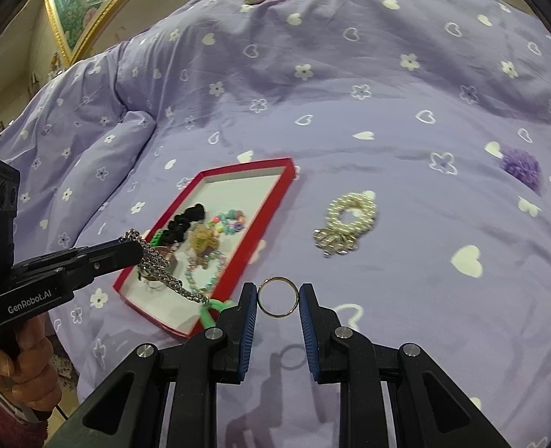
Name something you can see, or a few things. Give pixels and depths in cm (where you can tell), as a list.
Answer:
- silver chain [158,264]
- red tray [271,213]: 29.9 cm

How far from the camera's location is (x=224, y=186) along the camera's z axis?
1.366 ft

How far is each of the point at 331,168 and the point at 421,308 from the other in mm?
235

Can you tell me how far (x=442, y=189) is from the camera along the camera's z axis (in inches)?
9.03

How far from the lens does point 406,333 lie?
0.147 meters

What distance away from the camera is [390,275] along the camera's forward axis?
0.627ft

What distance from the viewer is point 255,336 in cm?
18.9

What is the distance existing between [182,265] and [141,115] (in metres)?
0.710

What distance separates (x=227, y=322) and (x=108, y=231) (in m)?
0.550

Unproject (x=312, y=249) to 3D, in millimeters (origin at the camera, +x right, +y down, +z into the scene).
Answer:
(40, 28, 248)

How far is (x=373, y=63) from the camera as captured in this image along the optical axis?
0.378m

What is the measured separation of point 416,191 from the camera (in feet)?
0.797

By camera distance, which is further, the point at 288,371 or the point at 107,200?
the point at 107,200

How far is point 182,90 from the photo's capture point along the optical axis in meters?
0.574

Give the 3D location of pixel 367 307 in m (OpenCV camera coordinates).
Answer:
(0.079, 0.071, 0.177)

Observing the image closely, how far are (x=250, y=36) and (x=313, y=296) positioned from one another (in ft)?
1.951

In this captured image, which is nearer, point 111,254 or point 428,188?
point 111,254
